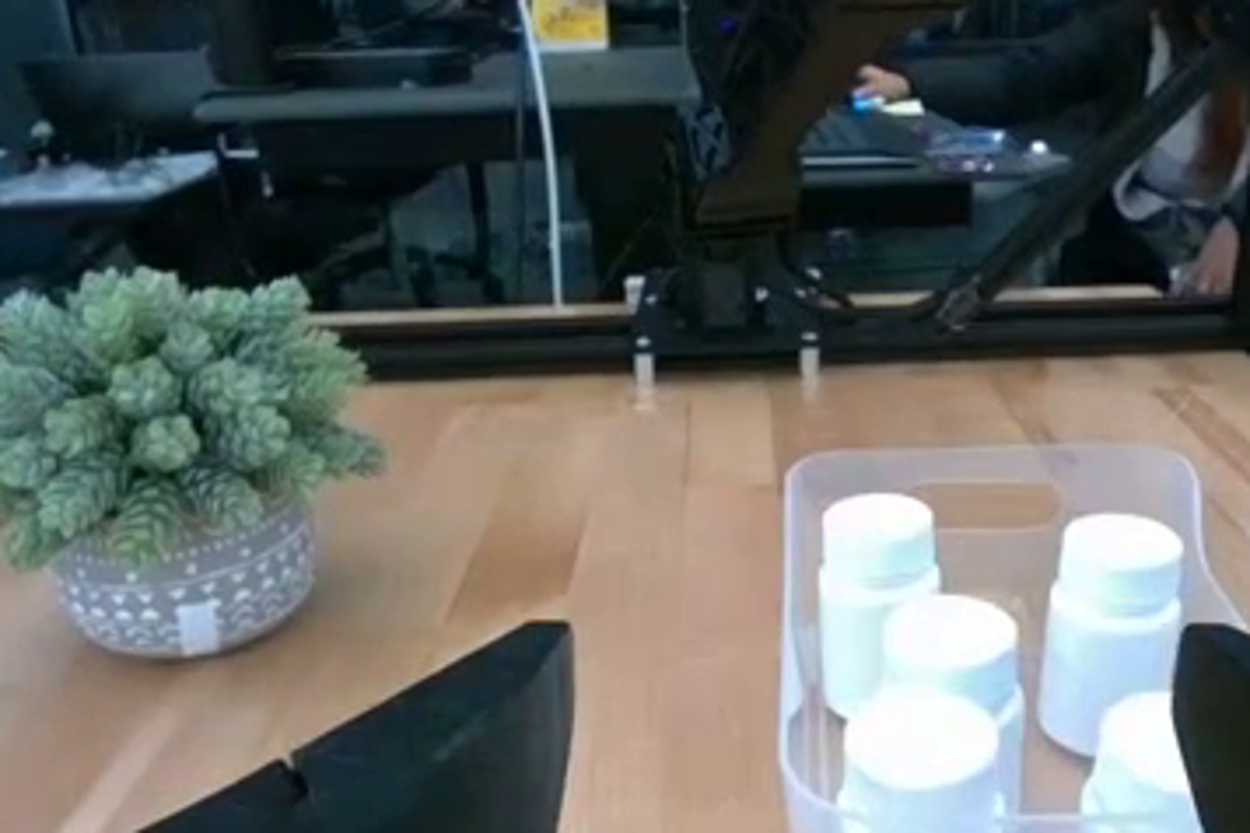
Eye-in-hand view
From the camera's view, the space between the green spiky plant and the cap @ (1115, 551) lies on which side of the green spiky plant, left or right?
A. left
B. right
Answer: B
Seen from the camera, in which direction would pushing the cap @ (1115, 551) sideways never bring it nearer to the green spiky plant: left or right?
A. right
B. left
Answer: A
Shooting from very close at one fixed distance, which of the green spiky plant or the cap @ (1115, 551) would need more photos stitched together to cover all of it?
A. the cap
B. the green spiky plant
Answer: B
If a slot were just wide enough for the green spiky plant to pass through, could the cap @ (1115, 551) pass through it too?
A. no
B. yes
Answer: B
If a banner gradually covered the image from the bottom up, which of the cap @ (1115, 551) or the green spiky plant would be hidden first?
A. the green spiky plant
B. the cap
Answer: B
